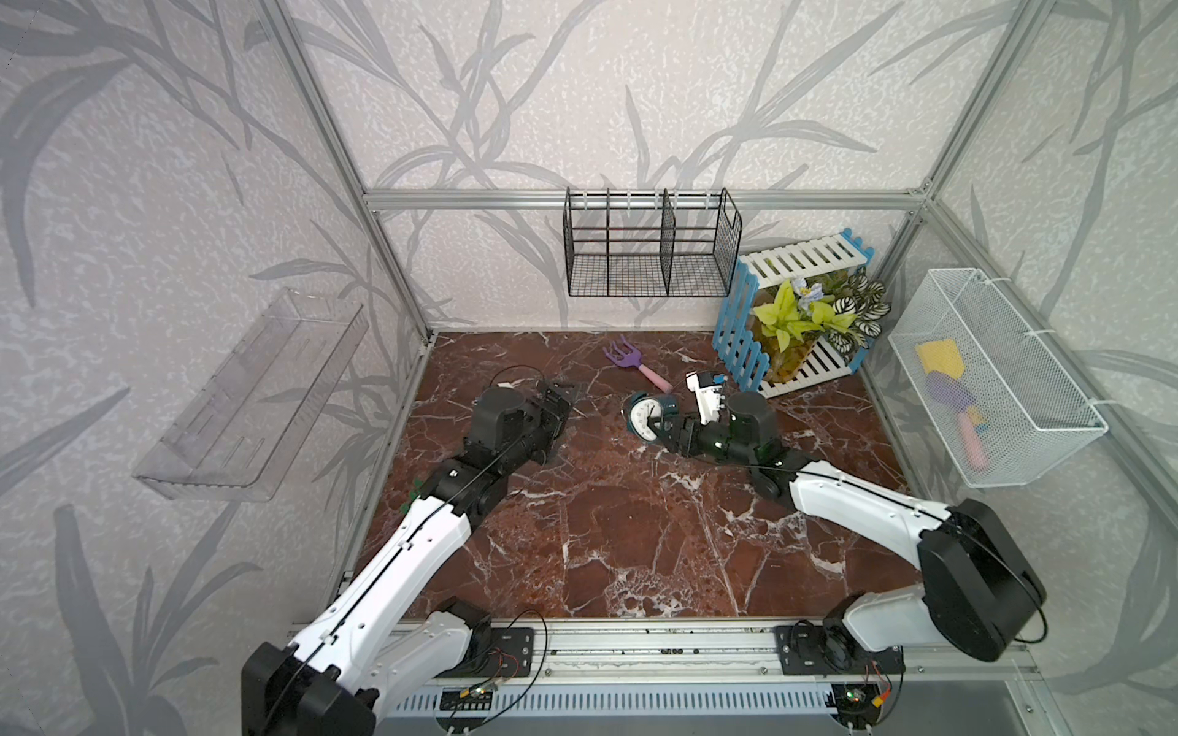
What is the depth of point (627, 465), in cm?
97.9
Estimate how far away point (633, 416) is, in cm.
83.8
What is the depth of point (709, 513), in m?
0.908
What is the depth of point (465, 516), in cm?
51.2
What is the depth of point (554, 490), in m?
0.941
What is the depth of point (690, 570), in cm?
84.1
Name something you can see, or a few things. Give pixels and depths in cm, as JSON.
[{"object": "green potted plant", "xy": [840, 311], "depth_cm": 89.9}, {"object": "blue white slatted crate", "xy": [737, 337], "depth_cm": 103.8}]
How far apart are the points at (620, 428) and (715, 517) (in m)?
0.283
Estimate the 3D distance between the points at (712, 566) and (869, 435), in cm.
48.5
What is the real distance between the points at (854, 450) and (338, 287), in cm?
114.8
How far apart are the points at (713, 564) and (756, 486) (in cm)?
27.8
